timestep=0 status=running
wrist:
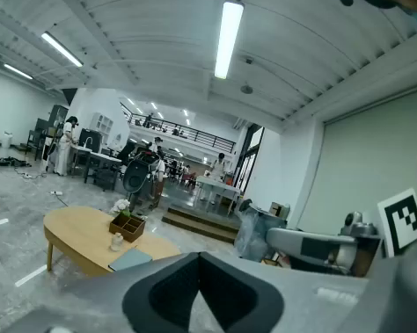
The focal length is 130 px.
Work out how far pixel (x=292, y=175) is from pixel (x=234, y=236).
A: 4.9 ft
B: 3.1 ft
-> A
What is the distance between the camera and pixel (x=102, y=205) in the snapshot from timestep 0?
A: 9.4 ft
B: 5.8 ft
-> B
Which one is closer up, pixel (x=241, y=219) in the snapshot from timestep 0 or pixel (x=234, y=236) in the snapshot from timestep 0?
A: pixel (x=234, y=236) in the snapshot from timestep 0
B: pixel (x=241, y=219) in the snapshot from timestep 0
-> A
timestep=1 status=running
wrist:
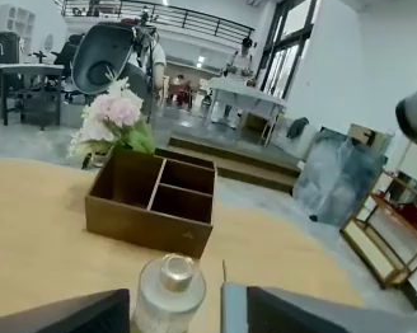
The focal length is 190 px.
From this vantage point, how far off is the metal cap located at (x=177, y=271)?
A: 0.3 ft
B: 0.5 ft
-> B
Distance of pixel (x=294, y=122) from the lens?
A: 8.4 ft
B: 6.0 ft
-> A
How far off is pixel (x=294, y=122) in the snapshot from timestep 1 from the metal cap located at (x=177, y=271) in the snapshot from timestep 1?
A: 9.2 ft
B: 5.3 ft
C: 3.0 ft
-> A
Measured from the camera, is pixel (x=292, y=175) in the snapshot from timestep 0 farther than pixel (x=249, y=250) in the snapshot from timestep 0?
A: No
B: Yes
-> B
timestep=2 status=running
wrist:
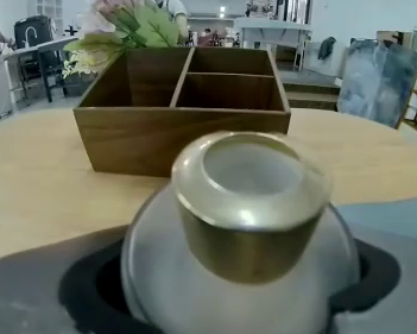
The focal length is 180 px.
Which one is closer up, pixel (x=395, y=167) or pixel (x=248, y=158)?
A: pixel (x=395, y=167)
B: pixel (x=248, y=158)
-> B
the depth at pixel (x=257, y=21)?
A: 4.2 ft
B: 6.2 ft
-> B
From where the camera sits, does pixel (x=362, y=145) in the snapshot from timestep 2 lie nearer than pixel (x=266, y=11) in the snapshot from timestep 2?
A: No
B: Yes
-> B
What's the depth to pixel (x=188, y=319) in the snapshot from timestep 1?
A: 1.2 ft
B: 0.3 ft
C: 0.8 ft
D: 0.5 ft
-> D
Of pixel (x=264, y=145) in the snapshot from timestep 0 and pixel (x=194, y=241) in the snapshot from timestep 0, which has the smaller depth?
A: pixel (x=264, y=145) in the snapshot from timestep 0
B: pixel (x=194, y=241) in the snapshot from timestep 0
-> B
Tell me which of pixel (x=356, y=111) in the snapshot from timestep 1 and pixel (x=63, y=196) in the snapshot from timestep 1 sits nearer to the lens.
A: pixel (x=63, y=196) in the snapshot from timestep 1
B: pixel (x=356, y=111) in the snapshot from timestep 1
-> A
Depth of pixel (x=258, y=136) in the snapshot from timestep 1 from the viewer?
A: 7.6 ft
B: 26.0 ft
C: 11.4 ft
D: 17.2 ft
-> C
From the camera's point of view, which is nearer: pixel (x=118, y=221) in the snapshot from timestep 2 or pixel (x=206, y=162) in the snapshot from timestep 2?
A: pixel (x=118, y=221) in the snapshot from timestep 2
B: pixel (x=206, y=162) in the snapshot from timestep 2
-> B
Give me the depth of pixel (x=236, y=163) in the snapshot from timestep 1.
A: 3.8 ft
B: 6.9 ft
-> B
